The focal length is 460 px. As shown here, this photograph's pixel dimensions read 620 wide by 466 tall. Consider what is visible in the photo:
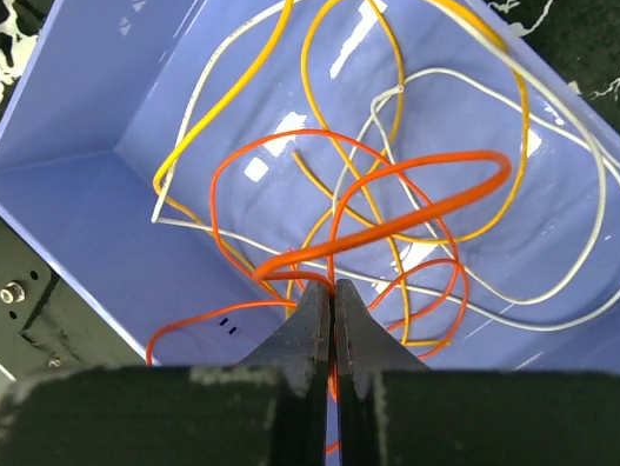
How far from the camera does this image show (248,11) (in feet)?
0.65

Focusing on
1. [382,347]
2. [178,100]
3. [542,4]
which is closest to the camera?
[382,347]

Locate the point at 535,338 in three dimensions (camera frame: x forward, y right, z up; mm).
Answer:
(196, 99, -46)

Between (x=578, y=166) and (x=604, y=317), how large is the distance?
6.3 centimetres

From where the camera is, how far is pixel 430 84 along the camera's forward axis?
0.591ft

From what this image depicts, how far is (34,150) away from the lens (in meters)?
0.20

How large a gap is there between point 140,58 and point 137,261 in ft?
0.29

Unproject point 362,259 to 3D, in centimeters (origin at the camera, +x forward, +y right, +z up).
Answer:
(21.4, 2.5, -1.2)

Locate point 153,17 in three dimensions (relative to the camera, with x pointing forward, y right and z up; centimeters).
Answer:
(18.6, -6.3, 8.6)

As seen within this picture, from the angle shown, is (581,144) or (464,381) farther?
(581,144)

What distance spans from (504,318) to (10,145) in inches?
8.45

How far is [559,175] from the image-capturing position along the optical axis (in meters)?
0.17

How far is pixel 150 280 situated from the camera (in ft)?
0.67

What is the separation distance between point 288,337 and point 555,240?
136mm

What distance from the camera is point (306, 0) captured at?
0.616 ft

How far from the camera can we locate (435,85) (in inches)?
7.07

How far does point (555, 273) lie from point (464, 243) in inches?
1.54

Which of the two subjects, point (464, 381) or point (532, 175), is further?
point (532, 175)

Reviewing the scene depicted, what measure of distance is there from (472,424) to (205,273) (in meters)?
0.20

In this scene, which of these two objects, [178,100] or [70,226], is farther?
[178,100]

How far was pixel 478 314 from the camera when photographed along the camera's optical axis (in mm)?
202

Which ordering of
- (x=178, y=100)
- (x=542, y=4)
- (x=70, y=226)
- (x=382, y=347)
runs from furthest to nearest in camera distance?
(x=178, y=100)
(x=70, y=226)
(x=542, y=4)
(x=382, y=347)

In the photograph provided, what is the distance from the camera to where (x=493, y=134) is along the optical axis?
17.7 cm
